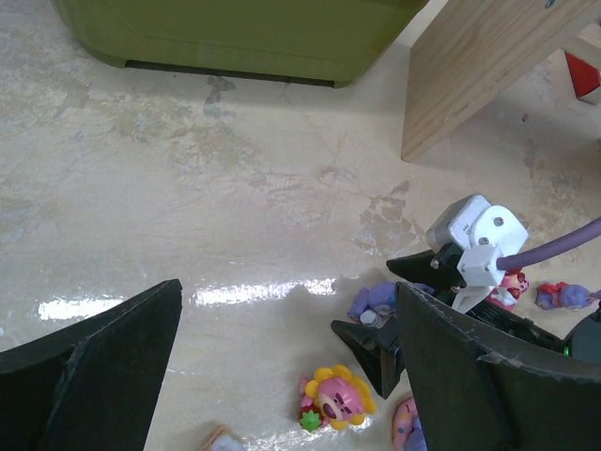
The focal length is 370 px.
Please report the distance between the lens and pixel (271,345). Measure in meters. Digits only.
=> 0.336
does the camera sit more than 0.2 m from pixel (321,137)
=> yes
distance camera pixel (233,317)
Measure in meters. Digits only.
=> 0.332
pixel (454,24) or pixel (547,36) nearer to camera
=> pixel (547,36)
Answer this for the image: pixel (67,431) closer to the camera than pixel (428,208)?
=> yes
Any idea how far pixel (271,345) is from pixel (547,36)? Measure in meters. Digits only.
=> 0.344
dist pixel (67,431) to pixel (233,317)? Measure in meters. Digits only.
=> 0.260
